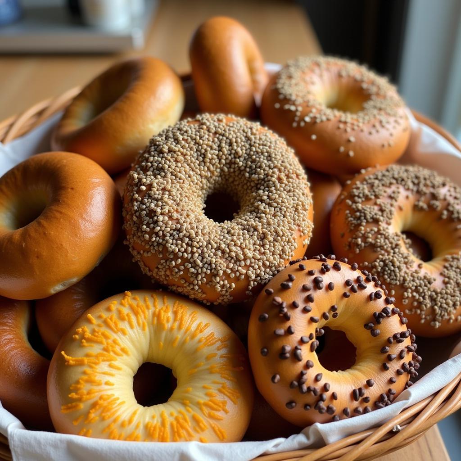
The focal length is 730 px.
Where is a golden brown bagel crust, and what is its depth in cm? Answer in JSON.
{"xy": [160, 343], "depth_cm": 39.3}
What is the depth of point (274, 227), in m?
0.414
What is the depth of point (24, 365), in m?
0.409
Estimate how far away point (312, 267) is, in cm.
39.7
